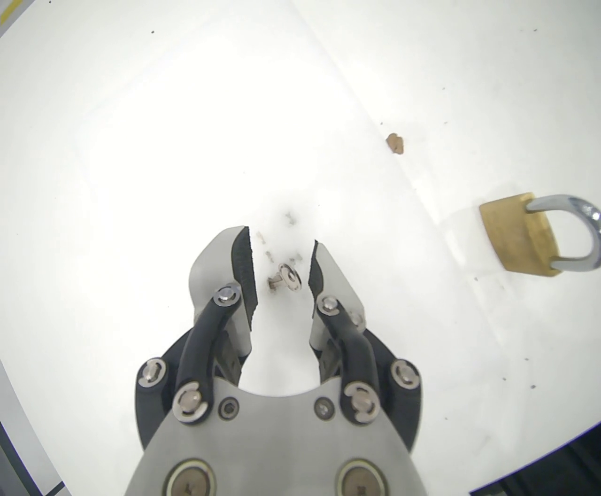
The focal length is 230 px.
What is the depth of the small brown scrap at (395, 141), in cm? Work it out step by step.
True size ≈ 1.5 cm
Endpoints: (391, 134), (402, 154)
Size in the image = √((402 - 391)² + (154 - 134)²) = 23 px
Depth = focal length · true size / size in the image = 230 · 1.5 / 23 = 15.0 cm
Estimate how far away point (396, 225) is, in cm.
14.2
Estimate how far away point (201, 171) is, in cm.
16.0
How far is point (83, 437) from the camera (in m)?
0.179
